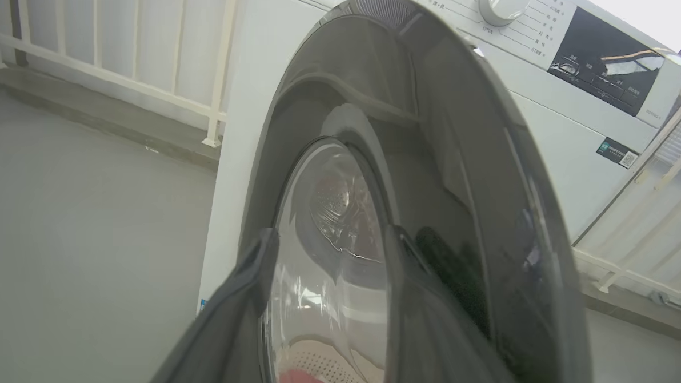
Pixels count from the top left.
Q: How far from the camera would you say point column 77, row 15 is?
A: 37.8 inches
Q: So how far is point column 105, row 252 from point column 194, row 67?
A: 28.9 inches
Q: Quick one: point column 82, row 149 or point column 594, row 294, which is farther out from the camera?
A: point column 594, row 294
Q: Need the closer of point column 133, row 178 and point column 152, row 300 to the camera.
A: point column 152, row 300
Q: Compute the depth of point column 194, row 67 in camera coordinates.
A: 41.4 inches
Q: distance point column 133, row 178 and point column 82, row 149
A: 10.7 inches
Q: Give me the depth of point column 105, row 252.
A: 28.3 inches
Q: What is the true 3D distance from point column 152, row 300 to point column 594, row 294?
A: 79.8 inches
